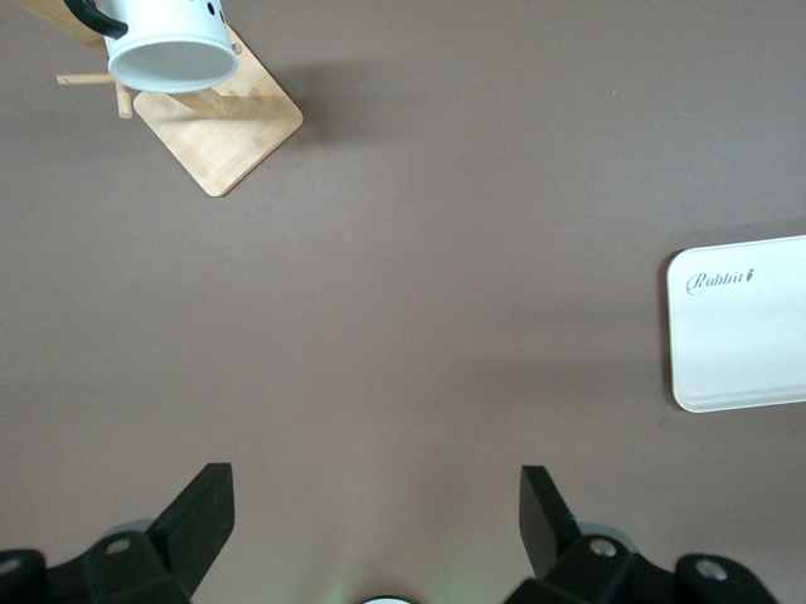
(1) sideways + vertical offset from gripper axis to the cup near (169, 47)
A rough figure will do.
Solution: 16 cm to the left, 24 cm up
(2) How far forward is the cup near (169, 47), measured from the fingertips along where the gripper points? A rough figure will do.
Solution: Around 21 cm
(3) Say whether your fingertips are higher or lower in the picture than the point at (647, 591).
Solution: Higher
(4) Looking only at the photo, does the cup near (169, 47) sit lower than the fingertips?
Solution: No
